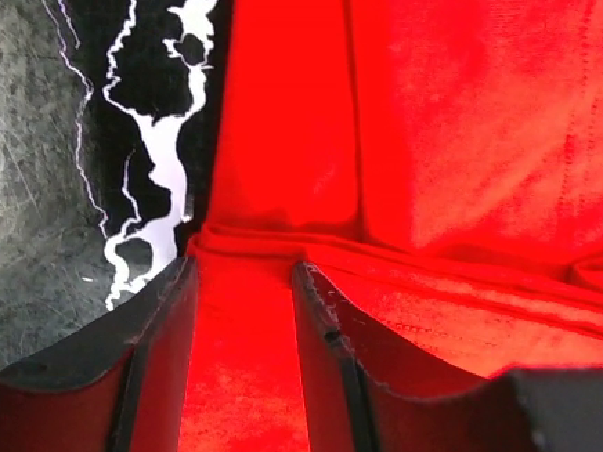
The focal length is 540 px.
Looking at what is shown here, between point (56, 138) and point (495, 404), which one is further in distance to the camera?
point (56, 138)

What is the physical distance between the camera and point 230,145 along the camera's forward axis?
134 mm

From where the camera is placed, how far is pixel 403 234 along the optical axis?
0.15 metres

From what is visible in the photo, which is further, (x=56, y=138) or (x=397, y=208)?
(x=397, y=208)

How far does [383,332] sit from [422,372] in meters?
0.02

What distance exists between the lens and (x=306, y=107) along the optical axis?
13.4 cm

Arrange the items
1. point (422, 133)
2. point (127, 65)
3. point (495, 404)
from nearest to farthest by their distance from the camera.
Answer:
point (495, 404)
point (127, 65)
point (422, 133)

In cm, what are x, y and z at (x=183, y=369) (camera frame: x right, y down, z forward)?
(-3.0, 3.6, 13.4)

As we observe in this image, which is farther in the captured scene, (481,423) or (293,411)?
(293,411)

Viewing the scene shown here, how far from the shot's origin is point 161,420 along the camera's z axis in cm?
10.3

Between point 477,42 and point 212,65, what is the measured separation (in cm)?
6.4

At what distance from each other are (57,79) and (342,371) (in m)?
0.09

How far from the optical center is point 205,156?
5.36 inches

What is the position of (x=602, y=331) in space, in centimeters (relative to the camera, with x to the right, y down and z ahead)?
(9.4, 3.3, 18.0)

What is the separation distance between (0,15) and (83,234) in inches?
2.21

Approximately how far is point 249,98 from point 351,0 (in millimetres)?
32

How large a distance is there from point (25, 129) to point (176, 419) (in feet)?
0.25

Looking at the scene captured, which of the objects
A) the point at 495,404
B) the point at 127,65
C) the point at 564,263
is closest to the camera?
the point at 495,404

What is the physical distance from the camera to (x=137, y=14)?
11.3 centimetres

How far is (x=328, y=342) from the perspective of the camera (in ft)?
0.31

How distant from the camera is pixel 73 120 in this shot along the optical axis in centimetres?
12.1

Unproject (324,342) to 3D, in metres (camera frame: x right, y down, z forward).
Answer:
(0.004, 0.020, 0.097)

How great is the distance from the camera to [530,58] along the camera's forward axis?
0.14 metres
